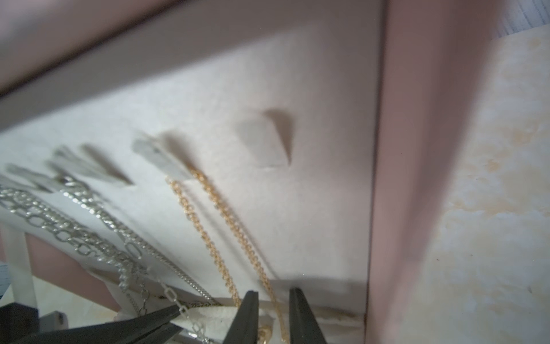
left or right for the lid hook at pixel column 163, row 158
left

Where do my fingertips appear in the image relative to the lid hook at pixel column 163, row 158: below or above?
below

